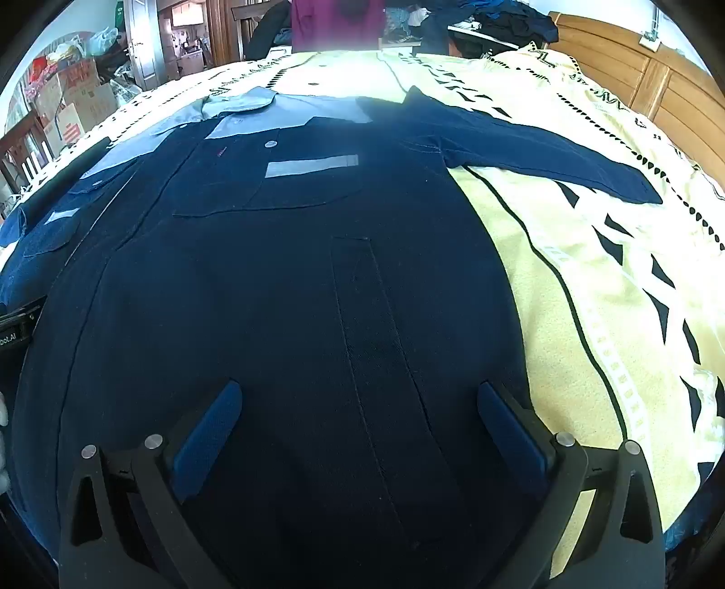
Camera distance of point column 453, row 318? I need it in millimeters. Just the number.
119
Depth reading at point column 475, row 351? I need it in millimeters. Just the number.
111
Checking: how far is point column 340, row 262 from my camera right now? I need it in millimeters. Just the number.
138
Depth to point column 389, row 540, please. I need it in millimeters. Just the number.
70
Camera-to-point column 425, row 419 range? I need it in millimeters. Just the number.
97
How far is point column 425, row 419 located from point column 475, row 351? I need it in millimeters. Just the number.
36
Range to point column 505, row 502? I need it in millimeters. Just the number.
73
